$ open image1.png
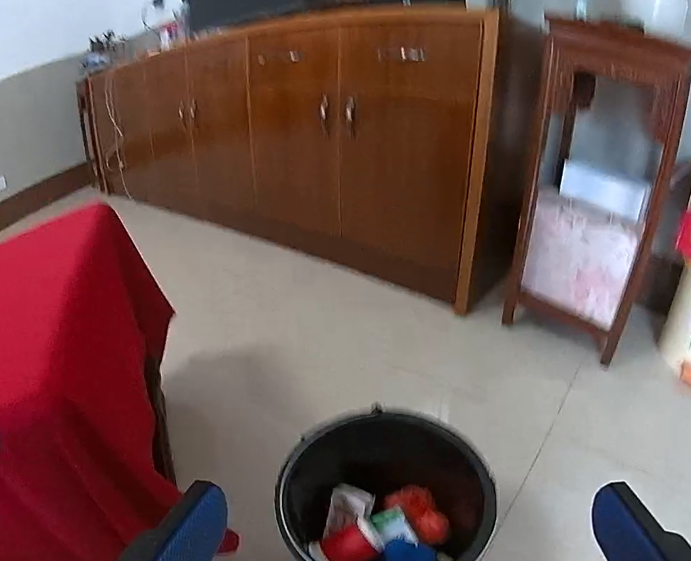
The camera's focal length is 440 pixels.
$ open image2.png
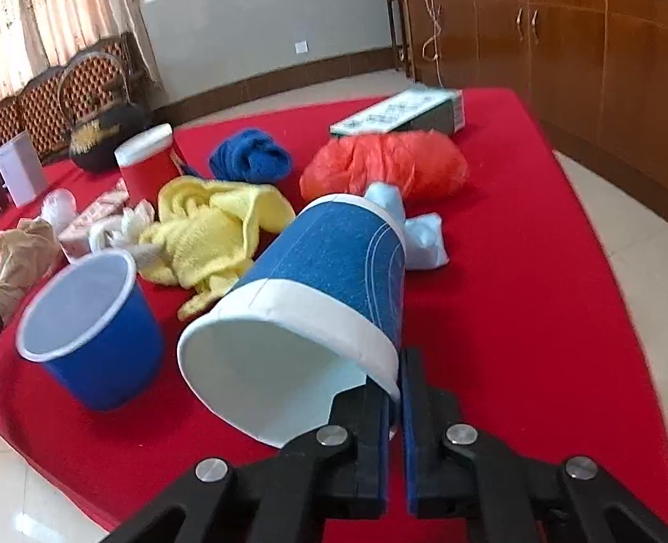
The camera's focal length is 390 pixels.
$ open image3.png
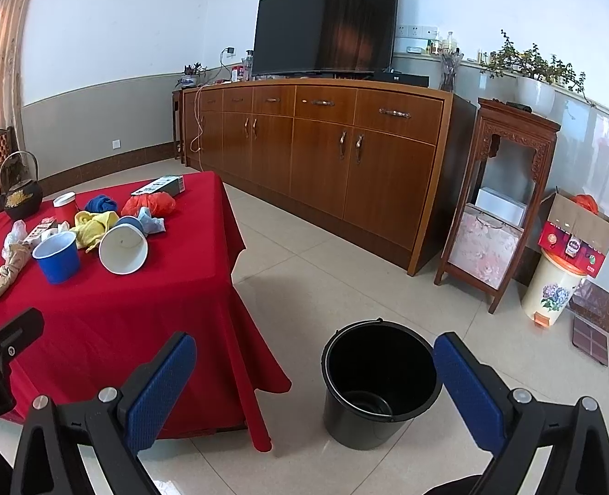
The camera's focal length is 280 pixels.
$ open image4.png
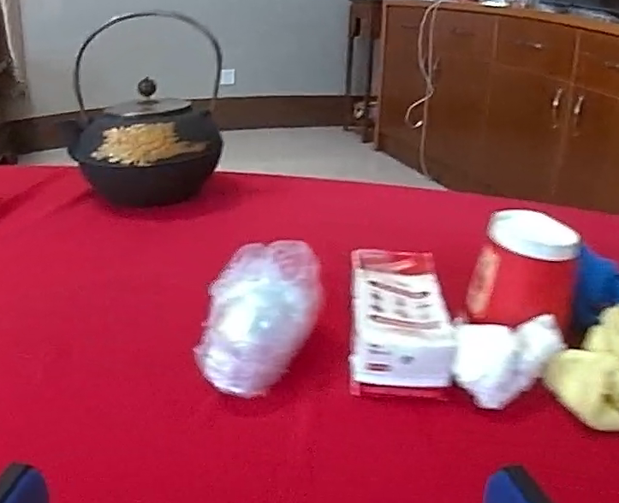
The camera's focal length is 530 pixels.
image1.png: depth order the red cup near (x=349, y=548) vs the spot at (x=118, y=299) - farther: spot at (x=118, y=299)
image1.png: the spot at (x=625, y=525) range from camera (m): 0.074
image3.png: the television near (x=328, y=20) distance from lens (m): 1.267
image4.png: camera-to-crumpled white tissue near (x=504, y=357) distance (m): 0.245
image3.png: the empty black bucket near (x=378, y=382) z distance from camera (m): 0.652
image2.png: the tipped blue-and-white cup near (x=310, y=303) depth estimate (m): 0.097
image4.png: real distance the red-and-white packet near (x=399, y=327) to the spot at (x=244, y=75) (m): 2.655
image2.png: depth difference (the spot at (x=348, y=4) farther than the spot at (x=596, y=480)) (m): 2.221
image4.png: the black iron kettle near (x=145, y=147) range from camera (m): 0.453
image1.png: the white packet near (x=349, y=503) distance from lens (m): 0.512
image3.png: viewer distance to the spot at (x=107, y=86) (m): 1.945
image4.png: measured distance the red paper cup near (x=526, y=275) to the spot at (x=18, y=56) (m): 2.639
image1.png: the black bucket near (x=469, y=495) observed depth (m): 0.471
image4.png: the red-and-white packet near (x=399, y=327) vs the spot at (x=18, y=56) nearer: red-and-white packet near (x=399, y=327)
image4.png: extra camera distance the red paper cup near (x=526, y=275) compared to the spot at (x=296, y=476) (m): 0.059
